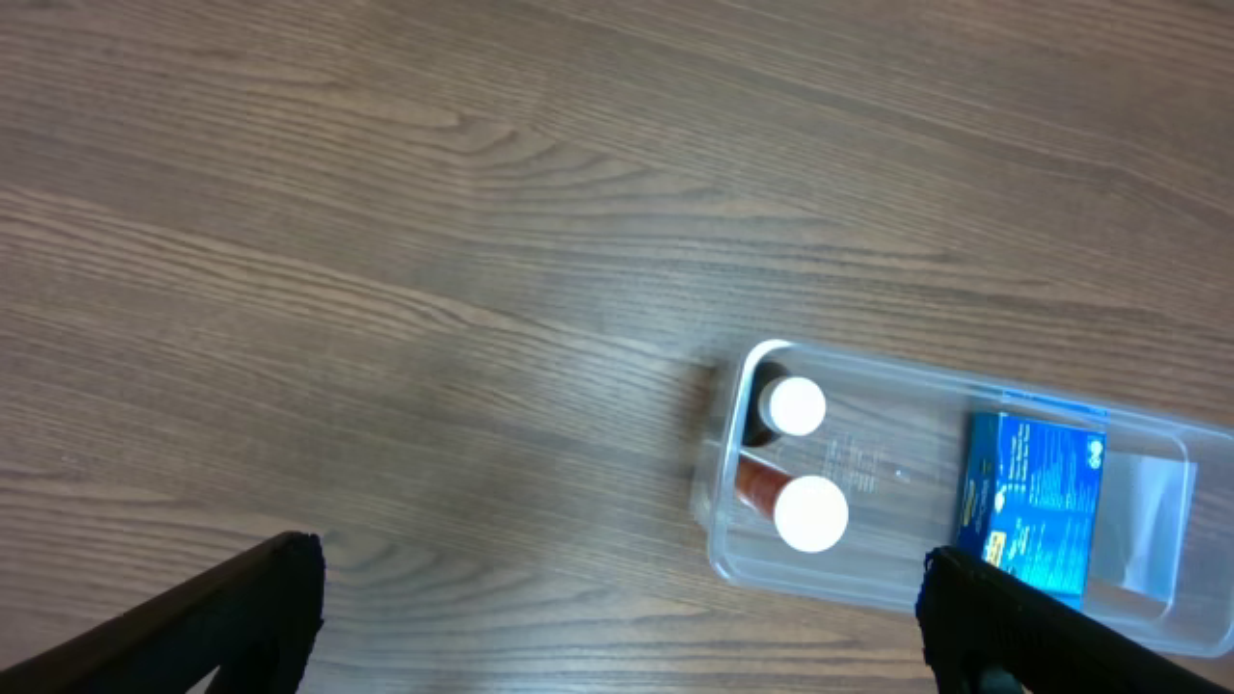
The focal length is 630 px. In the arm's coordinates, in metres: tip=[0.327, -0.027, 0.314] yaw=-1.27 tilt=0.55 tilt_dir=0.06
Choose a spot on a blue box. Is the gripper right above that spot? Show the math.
Blue box: pixel (1030, 494)
Where the gripper would land: (549, 434)
Offset right in the image ≈ 0.315 m
Offset up in the image ≈ -0.038 m
Image right, in the arm's axes = (cos(yaw), sin(yaw)) = (cos(-1.27), sin(-1.27)) = (0.296, -0.955)
Image up, in the arm's axes = (-sin(yaw), cos(yaw)) = (0.955, 0.296)
Move = offset right × image right + offset up × image up = 0.315 × (0.296, -0.955) + (-0.038) × (0.955, 0.296) = (0.057, -0.312) m
Target = tip + move = (0.327, -0.027) + (0.057, -0.312) = (0.384, -0.339) m
Distance to move = √(0.057² + (-0.312)²) = 0.317 m
Lined up (within 0.02 m)? 0.317 ≥ 0.02, so no
